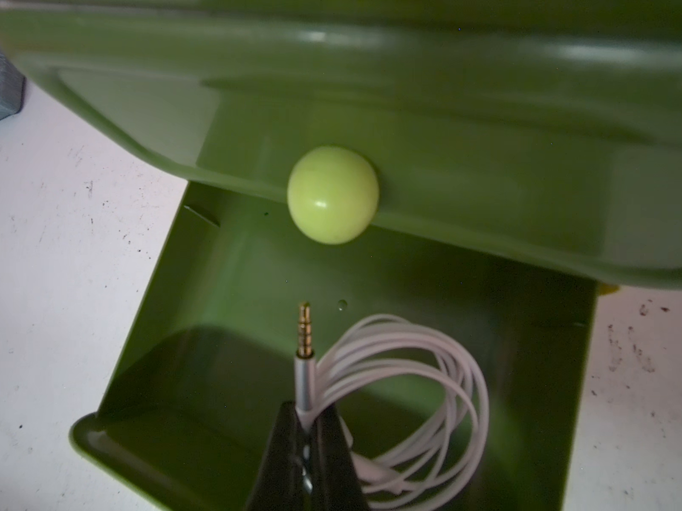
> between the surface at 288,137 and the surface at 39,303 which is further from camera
The surface at 39,303.
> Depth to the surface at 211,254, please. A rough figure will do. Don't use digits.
Eighteen centimetres.
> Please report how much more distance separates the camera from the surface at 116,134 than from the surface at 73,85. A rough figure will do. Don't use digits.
Two centimetres.
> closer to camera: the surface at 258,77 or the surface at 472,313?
The surface at 258,77.
